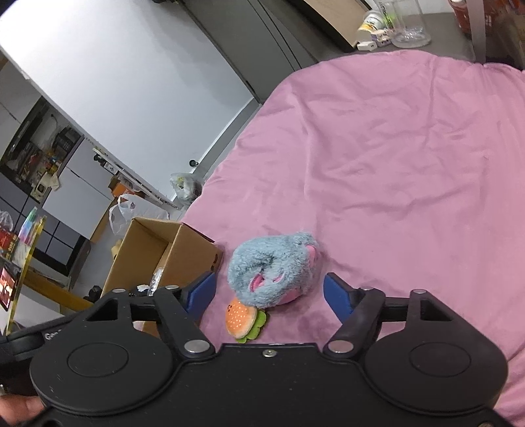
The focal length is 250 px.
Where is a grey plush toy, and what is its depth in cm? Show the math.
Pixel: (270, 270)
Edge pixels: (269, 236), (278, 304)
Size in the image = sqrt((278 - 269)^2 + (304 - 236)^2) = 69 px
Real size ≈ 6.8 cm
Depth = focal length * real size / size in the image = 250 * 6.8 / 69 = 24.6 cm
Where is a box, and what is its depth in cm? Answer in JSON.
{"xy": [152, 243], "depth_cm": 41.2}
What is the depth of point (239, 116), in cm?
152.7
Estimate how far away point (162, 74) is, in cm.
109.7
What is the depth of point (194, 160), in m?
1.388
